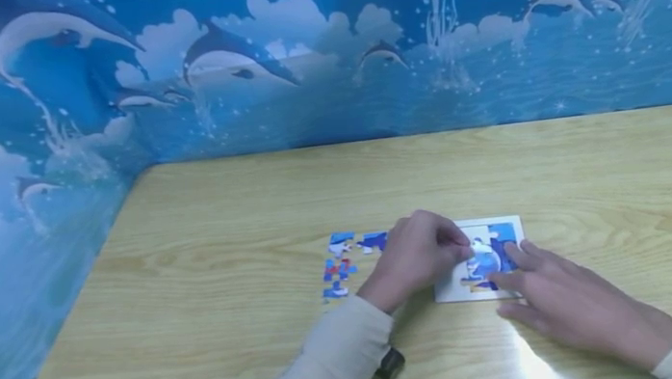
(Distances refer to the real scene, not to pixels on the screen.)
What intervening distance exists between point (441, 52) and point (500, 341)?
367 millimetres

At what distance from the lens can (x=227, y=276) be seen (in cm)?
61.1

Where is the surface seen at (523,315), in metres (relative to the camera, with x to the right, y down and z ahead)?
(0.186, 0.139, 0.446)

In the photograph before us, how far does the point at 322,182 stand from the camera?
0.666m

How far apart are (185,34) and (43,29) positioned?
15.9cm

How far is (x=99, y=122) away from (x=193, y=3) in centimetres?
22.8

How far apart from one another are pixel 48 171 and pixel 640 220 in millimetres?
727

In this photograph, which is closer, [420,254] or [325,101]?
[420,254]

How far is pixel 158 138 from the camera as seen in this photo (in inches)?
29.84

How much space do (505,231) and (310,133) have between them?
33.2 cm

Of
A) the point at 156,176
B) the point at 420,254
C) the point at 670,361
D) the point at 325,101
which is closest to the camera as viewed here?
the point at 670,361

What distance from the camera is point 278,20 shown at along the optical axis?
0.524 m

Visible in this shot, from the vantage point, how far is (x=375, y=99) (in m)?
0.641

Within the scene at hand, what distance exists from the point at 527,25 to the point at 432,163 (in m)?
0.235

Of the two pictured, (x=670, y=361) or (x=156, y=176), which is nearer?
(x=670, y=361)

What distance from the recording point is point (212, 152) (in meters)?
0.739

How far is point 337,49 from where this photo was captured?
0.548 m

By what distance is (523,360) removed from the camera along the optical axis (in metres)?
0.438

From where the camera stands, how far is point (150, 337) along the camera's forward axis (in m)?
0.598

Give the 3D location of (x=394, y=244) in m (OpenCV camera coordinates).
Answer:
(0.060, 0.062, 0.467)

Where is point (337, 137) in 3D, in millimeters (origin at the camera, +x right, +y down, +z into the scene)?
(3, -90, 712)

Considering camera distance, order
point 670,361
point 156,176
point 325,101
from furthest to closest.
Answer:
point 156,176 > point 325,101 > point 670,361
